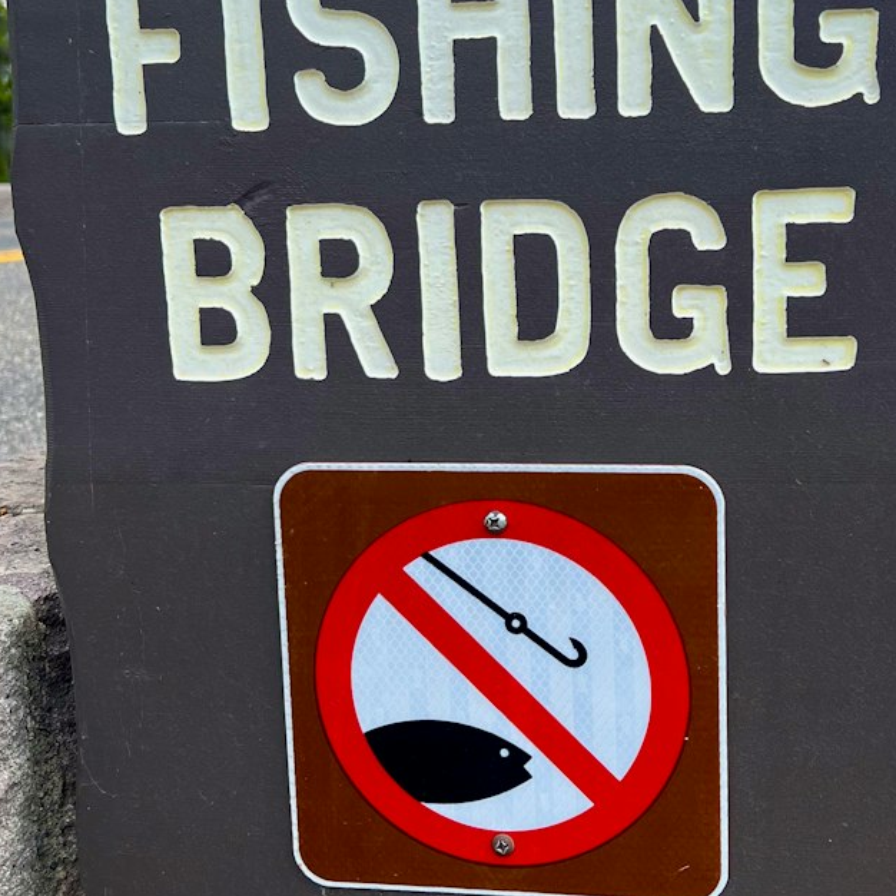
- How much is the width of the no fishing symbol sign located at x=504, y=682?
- 18.2 centimeters.
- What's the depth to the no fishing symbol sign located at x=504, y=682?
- 70.4 centimeters.
